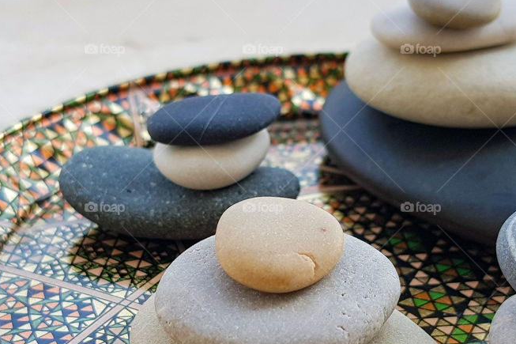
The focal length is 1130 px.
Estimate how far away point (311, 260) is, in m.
0.232
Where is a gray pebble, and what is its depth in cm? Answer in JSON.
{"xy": [276, 316], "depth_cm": 23.0}
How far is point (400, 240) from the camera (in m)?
0.297
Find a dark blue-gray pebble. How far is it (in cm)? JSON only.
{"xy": [154, 195], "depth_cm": 29.4}
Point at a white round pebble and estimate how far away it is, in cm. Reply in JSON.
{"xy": [211, 161], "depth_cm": 28.9}
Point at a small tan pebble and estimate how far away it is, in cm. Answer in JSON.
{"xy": [277, 243], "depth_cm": 23.3}
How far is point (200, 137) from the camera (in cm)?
28.6
